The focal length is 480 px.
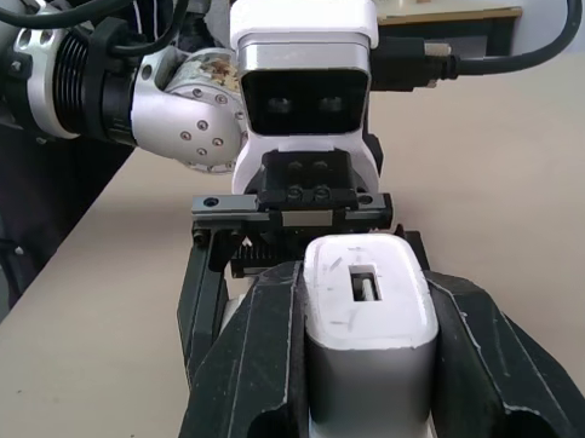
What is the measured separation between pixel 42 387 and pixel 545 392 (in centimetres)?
19.3

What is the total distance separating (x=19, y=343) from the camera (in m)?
0.221

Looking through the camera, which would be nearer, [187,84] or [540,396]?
[540,396]

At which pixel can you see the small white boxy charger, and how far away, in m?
(367, 310), 0.079 m

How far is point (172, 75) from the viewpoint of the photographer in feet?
0.877

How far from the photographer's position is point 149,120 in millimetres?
258

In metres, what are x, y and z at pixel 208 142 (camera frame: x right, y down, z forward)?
(-0.045, -0.041, 0.262)

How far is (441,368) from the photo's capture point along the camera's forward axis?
74mm

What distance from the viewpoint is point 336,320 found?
78 mm

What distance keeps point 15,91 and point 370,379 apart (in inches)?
10.07

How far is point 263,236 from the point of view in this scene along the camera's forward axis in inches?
7.39

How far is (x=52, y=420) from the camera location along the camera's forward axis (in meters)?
0.177

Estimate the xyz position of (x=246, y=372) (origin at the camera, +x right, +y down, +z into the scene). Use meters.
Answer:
(-0.006, 0.020, 0.062)

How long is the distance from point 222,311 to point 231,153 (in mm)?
129

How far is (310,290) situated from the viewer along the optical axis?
3.36 inches

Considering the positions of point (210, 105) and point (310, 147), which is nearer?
point (310, 147)

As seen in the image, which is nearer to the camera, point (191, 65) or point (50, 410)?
point (50, 410)

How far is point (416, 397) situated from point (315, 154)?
4.92 inches
